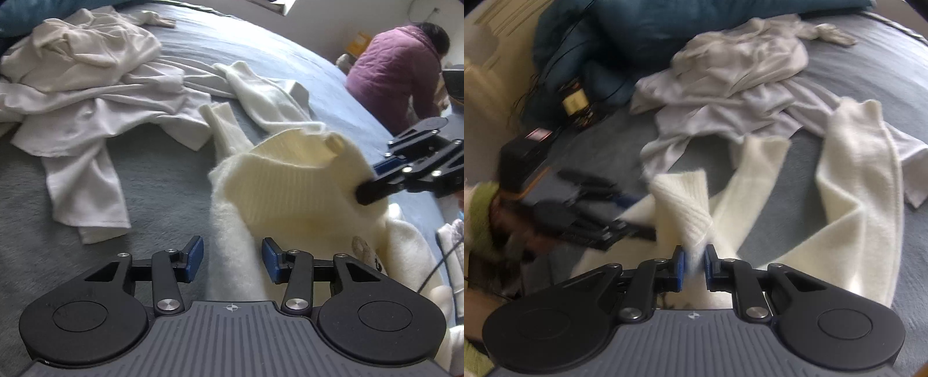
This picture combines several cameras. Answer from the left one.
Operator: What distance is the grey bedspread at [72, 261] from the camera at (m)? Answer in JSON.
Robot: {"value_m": 0.127}
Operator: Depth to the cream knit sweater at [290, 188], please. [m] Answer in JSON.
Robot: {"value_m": 0.134}
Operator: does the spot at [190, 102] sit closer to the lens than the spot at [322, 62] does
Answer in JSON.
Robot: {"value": true}
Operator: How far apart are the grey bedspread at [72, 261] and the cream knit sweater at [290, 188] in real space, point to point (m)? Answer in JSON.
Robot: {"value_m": 0.169}
